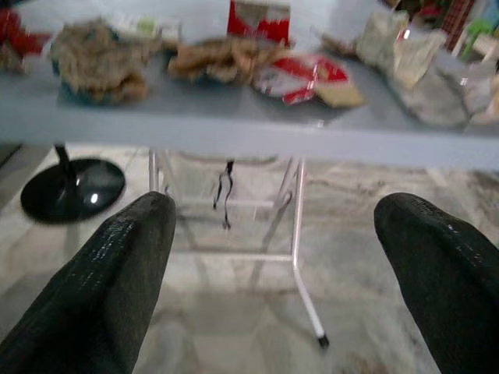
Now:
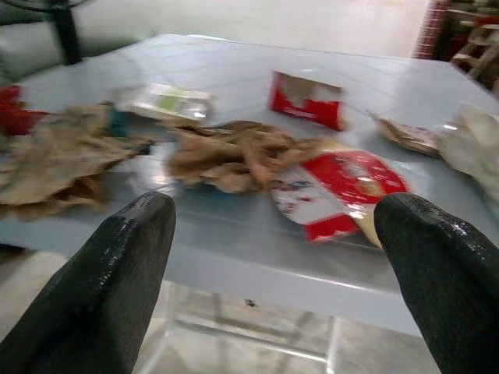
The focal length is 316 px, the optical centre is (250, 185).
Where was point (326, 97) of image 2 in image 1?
[278, 16]
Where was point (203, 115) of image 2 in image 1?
[177, 37]
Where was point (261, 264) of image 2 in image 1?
[257, 122]
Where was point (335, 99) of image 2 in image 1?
[286, 17]
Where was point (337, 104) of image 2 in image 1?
[288, 21]
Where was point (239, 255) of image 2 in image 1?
[241, 119]
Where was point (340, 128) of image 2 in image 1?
[290, 43]
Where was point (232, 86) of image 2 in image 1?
[191, 16]
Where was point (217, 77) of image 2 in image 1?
[174, 9]
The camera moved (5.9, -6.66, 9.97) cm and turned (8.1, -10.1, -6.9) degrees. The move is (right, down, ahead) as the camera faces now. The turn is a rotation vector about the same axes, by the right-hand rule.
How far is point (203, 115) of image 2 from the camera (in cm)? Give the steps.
In image 1: (177, 37)
Lens distortion: small
Without the rotation = (177, 37) rotated by (-8.1, 10.1, 6.9) degrees = (251, 87)
Parallax in x = 251 - 203 = 48 px
Pixels from centre = 251 - 250 = 1 px
Depth = (focal length * move right - pixels from centre * move ahead) / parallax = (316 * 5.9 - 1 * 9.97) / 48 = (1864.4 - 9.97) / 48 = 1854.43 / 48 = 38.6 cm
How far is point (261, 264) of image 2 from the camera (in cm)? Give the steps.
In image 1: (257, 122)
Lens distortion: small
Without the rotation = (257, 122) rotated by (-8.1, 10.1, 6.9) degrees = (318, 171)
Parallax in y = 171 - 264 = -93 px
Pixels from centre = 171 - 185 = -14 px
Depth = (focal length * move down - pixels from centre * move ahead) / parallax = (316 * (-6.66) - (-14) * 9.97) / (-93) = (-2104.56 - (-139.58)) / (-93) = -1964.98 / (-93) = 21.1 cm
